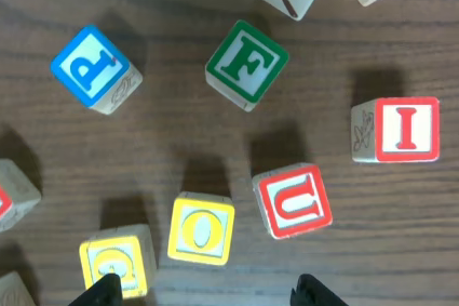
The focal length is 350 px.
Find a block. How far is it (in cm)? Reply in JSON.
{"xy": [248, 61], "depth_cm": 16.5}
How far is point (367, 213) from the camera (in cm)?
19.6
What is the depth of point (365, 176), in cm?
19.6
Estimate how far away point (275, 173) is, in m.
0.17
